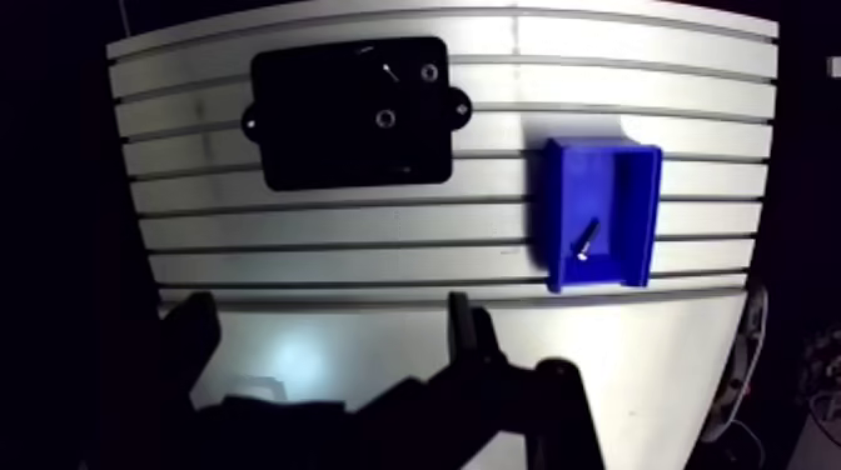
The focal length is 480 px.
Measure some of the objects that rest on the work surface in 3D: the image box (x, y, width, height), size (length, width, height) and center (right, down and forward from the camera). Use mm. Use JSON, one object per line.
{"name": "blue plastic bin", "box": [542, 140, 120, 152], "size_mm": [161, 114, 73], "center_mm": [180, -22, 471]}

